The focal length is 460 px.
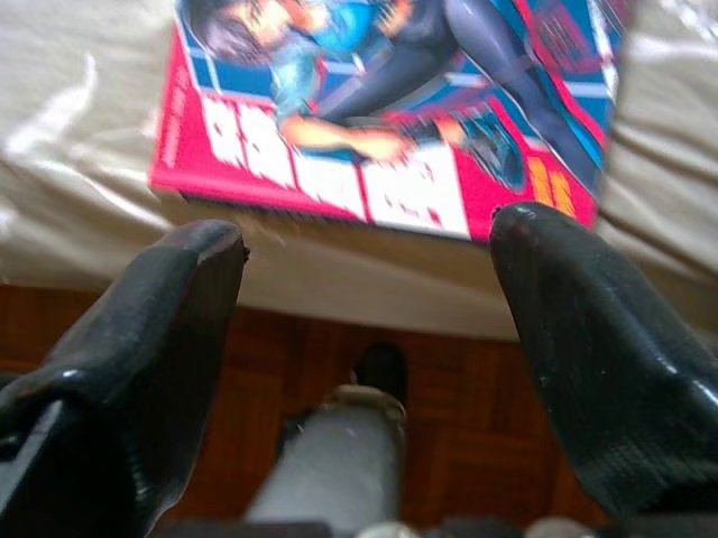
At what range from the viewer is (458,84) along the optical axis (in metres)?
0.206

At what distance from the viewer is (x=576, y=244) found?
7.3 centimetres

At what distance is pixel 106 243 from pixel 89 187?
0.033 meters

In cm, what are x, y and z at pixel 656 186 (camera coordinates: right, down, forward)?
(13.9, -3.6, 20.3)

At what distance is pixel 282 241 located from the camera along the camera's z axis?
0.777ft

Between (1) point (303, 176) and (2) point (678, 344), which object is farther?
(1) point (303, 176)

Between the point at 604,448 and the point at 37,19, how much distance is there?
1.039ft

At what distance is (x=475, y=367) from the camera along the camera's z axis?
836 mm

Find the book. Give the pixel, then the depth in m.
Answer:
(383, 111), 0.211 m

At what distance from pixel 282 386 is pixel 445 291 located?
66.1 centimetres

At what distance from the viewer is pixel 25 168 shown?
24.7cm

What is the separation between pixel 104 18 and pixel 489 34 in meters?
0.200

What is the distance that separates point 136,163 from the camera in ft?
0.779

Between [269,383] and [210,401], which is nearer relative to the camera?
[210,401]

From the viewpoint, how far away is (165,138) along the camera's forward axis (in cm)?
22.6

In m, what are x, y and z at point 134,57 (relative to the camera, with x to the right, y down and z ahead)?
(-0.116, -0.110, 0.237)

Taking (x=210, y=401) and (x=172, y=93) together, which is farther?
(x=172, y=93)

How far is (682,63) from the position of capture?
0.201m
